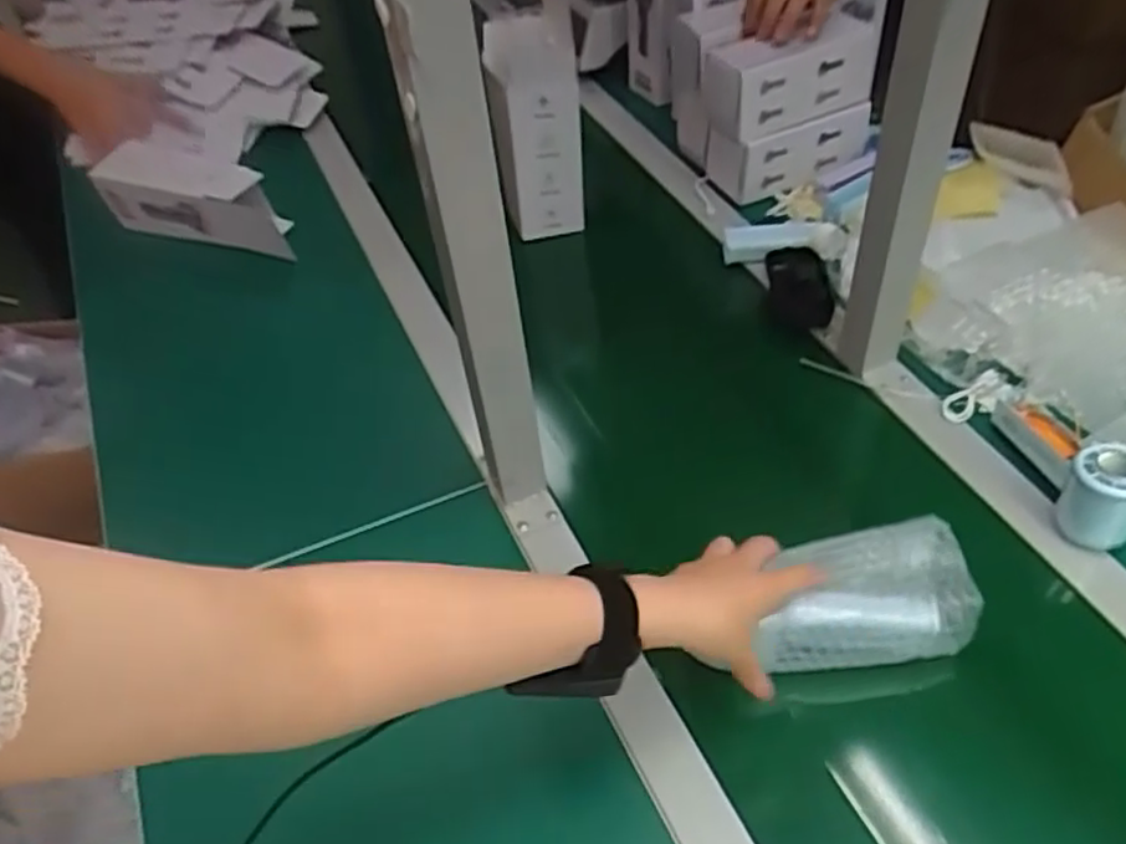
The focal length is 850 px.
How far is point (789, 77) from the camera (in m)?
0.902
